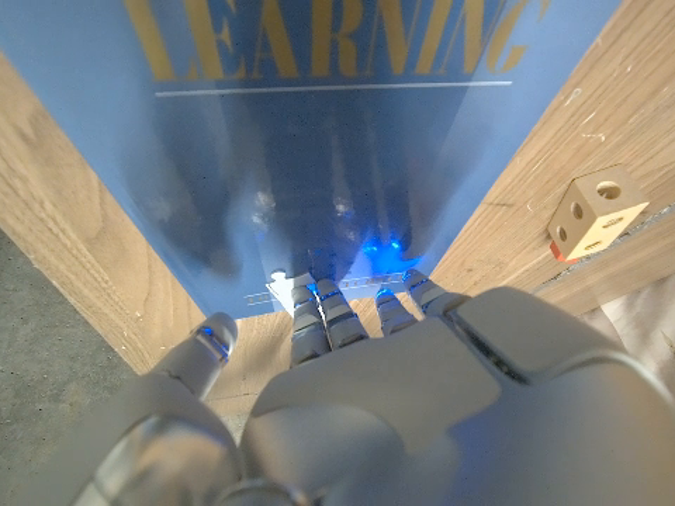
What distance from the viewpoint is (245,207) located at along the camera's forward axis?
207 mm

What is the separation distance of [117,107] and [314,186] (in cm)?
10.3

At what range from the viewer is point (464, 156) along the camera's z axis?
20.6 centimetres

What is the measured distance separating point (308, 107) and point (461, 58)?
0.076m

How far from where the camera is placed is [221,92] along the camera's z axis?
141 mm

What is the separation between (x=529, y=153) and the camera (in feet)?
0.927

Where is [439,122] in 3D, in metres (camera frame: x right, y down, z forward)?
(0.058, -0.068, 0.178)

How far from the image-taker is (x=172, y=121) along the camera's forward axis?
14.9 centimetres

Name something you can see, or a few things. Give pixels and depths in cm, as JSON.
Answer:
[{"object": "blue cover", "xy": [325, 155], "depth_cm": 18.2}]

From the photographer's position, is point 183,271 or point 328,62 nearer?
point 328,62

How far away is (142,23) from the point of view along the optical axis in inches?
4.55

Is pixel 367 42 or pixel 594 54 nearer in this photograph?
pixel 367 42

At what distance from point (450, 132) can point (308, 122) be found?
86 mm

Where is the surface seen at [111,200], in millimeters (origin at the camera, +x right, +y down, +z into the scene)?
(-161, -34, 231)

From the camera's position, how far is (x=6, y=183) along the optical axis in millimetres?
209

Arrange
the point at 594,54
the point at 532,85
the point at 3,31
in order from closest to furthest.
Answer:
the point at 3,31 < the point at 532,85 < the point at 594,54

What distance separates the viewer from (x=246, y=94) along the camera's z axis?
0.144 meters

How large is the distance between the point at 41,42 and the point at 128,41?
2.8 cm
